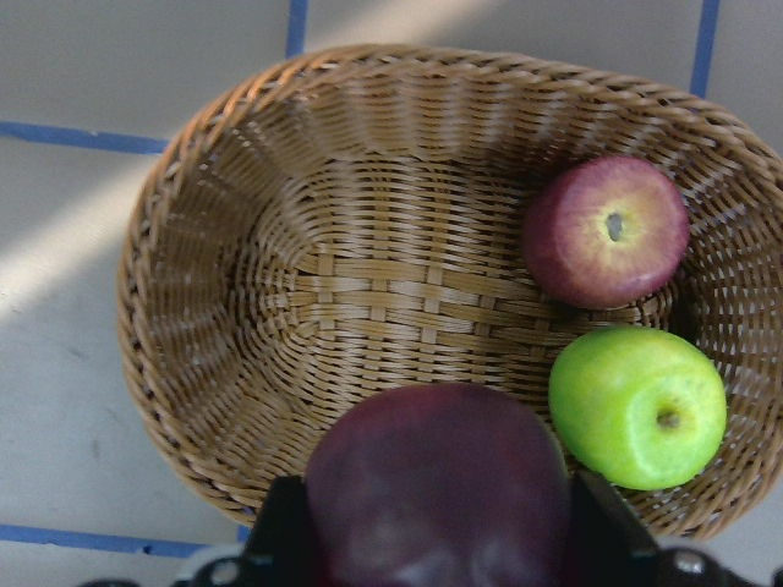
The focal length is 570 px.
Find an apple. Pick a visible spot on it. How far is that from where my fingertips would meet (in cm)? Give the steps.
Where the fingertips would meet: pixel (435, 498), depth ≈ 16.0 cm
Apple: pixel (604, 229), depth ≈ 25.7 cm
Ahead = object depth - fingertip depth = 25.7 - 16.0 = 9.7 cm
Right of the fingertips ≈ 8.3 cm
Down from the fingertips ≈ -8.7 cm
Total distance = sqrt(ahead^2 + right^2 + down^2) = sqrt(9.7^2 + 8.3^2 + (-8.7)^2) = 15.4 cm
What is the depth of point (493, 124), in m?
0.28
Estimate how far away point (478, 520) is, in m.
0.14
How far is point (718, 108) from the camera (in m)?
0.25
